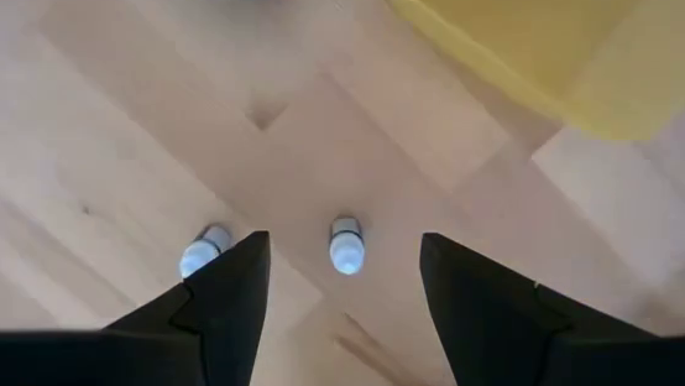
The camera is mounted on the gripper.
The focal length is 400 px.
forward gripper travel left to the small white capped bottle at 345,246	8.0 cm
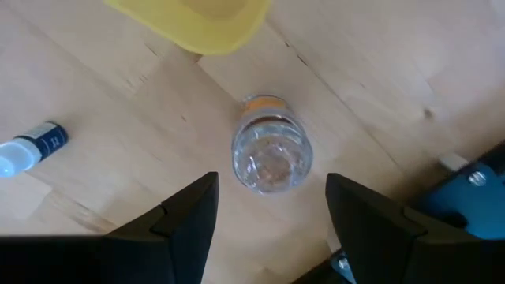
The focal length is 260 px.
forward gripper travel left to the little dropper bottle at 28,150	3.4 cm
